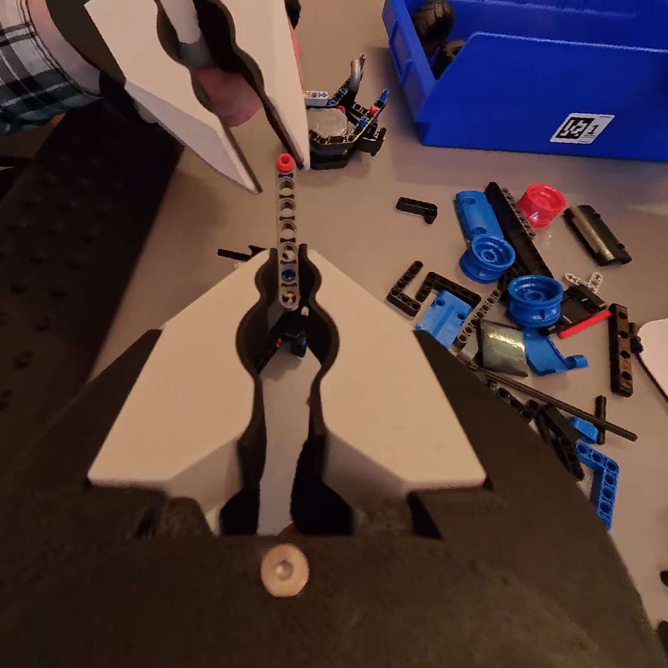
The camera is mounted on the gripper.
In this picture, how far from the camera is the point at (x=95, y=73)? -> About 0.252 m.
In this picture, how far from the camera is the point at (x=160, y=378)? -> About 0.079 m.
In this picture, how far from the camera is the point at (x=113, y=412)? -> About 0.072 m.
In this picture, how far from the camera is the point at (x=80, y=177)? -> About 0.254 m.
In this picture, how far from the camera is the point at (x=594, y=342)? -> About 0.298 m.
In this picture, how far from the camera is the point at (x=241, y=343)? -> About 0.090 m.
